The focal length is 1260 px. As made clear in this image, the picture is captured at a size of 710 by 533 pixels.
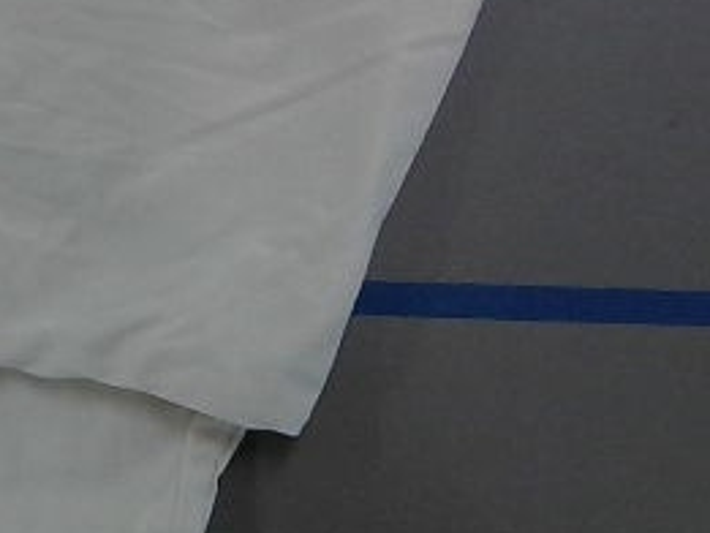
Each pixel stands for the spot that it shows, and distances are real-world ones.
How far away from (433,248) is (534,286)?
0.030m

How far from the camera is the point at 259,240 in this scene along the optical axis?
0.350 metres

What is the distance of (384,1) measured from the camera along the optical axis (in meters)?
0.349

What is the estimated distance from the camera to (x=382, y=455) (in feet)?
1.200

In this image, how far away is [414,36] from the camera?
349mm

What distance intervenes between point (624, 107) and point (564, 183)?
0.028 m

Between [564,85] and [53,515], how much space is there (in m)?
0.190

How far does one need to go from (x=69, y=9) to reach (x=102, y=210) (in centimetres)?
5.9

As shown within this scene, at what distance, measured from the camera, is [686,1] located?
363 mm

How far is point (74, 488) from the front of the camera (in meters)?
0.359

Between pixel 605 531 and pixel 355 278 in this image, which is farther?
pixel 605 531

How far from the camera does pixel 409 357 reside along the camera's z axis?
36.4cm

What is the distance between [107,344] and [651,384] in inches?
6.05

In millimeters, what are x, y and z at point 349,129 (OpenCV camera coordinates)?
(-2, -38, 350)

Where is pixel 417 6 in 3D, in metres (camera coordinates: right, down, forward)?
(0.017, -0.072, 0.349)

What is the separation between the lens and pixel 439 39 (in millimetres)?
349

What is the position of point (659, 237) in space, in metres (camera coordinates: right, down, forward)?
(0.086, -0.009, 0.366)

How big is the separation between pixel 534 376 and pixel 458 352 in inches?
0.88

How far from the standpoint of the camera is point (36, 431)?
14.10 inches
